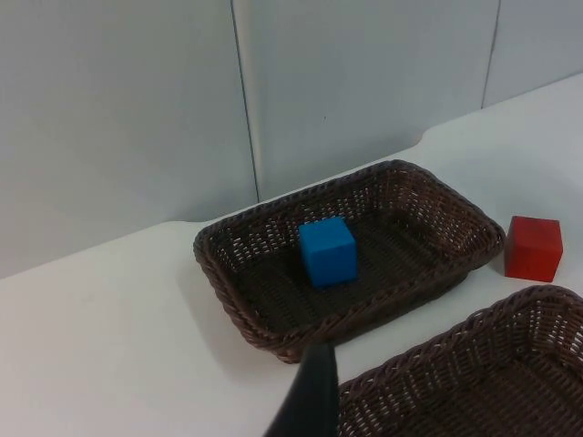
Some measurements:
What gripper opening do I need for the blue cube at (327,250)?
1: 58mm 2: 122mm
Answer:
1
I'm wondering how far the blue cube at (327,250) is from the red cube at (534,248).
1: 349mm 2: 217mm
Answer:
2
